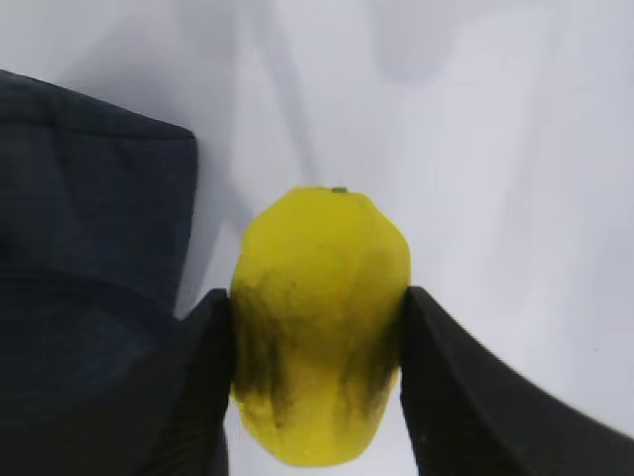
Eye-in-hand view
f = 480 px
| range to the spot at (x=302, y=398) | 10.6 centimetres |
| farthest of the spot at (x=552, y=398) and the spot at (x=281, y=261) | the spot at (x=281, y=261) |
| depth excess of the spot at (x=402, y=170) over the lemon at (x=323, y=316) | 17.5 centimetres |
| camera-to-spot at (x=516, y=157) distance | 26.3 centimetres |
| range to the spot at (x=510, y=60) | 26.0 centimetres |
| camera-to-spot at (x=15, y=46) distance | 32.8 centimetres |
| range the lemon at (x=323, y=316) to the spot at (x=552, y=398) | 4.5 centimetres |
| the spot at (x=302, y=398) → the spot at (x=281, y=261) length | 3.0 centimetres |
